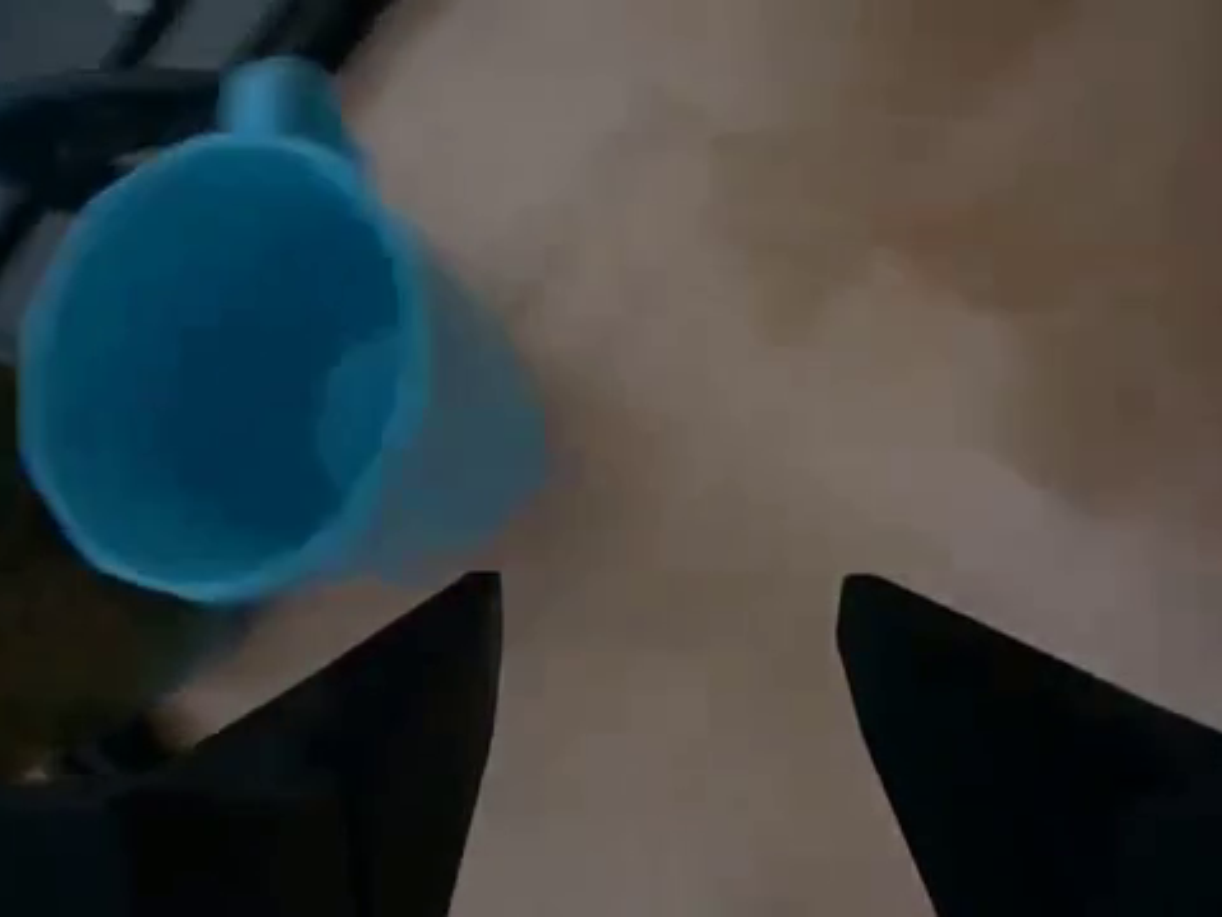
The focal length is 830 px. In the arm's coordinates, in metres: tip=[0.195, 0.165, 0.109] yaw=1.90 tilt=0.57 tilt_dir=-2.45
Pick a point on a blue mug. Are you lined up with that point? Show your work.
Blue mug: at (283, 411)
Where the gripper would land: (728, 614)
Gap right in the picture ~ -0.118 m
Gap up in the picture ~ 0.056 m
Picture right, in the arm's axes = (cos(yaw), sin(yaw)) = (cos(1.90), sin(1.90)) = (-0.323, 0.946)
Picture up, in the arm's axes = (-sin(yaw), cos(yaw)) = (-0.946, -0.323)
Move = gap right * picture right + gap up * picture up = -0.118 * (-0.323, 0.946) + 0.056 * (-0.946, -0.323) = (-0.015, -0.130) m
Goal = tip + move = (0.195, 0.165) + (-0.015, -0.130) = (0.180, 0.035) m
Distance to move = sqrt((-0.015)**2 + (-0.130)**2) = 0.131 m
Lined up (within 0.02 m)? 0.131 >= 0.02, so no
